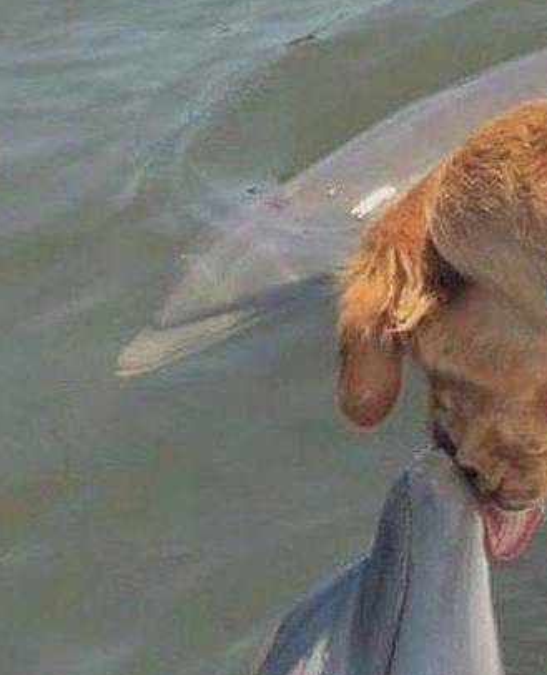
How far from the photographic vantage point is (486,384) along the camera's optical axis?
327 centimetres

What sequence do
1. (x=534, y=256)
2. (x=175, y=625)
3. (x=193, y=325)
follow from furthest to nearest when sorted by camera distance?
(x=193, y=325)
(x=175, y=625)
(x=534, y=256)

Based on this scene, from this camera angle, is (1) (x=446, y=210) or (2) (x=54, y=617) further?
(2) (x=54, y=617)

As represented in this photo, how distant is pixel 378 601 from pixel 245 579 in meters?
1.73

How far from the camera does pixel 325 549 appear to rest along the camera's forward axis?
5.37m

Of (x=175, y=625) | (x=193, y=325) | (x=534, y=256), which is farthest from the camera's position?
(x=193, y=325)

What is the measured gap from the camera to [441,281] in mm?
3215

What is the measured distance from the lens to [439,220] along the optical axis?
3212 mm

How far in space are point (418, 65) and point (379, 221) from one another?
449cm

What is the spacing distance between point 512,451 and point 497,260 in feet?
1.24

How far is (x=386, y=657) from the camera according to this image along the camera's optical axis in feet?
11.9

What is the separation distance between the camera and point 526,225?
3.09 m

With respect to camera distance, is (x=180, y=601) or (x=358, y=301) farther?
(x=180, y=601)

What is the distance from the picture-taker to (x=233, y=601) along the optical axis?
17.3 ft

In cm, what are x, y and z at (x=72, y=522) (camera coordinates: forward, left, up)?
(564, 50, -46)

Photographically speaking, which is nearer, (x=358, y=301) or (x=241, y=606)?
(x=358, y=301)

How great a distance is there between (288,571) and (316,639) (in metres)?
1.65

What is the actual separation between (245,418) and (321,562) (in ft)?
2.38

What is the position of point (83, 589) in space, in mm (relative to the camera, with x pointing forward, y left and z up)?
(5406, 455, -604)

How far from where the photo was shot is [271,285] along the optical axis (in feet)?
21.0

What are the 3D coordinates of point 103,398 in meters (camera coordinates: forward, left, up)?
(6.09, 0.46, -0.16)

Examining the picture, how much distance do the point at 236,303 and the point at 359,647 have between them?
2756 mm

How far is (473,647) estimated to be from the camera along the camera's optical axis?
3.62 metres
